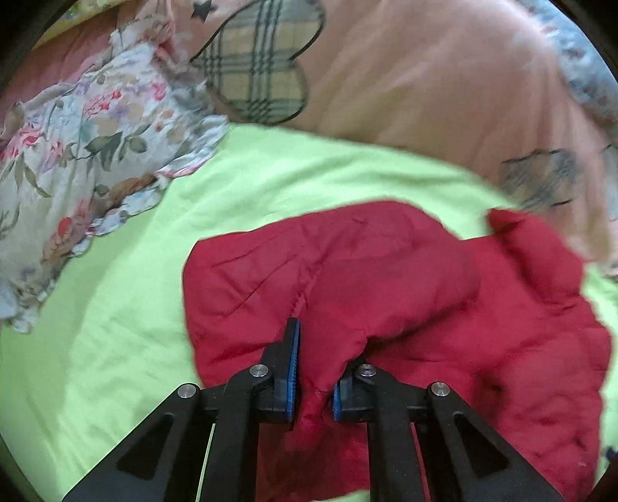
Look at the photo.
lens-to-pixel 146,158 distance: 27.0 centimeters
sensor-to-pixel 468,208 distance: 27.8 centimeters
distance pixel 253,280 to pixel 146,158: 28.2 centimeters
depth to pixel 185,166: 30.7 centimeters
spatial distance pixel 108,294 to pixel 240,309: 18.9 centimeters
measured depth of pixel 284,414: 6.3 centimeters
